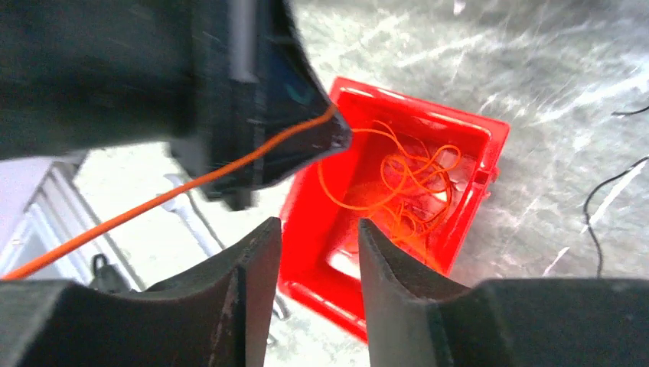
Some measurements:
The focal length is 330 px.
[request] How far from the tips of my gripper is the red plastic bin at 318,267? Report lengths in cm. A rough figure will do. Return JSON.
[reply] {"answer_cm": 16}
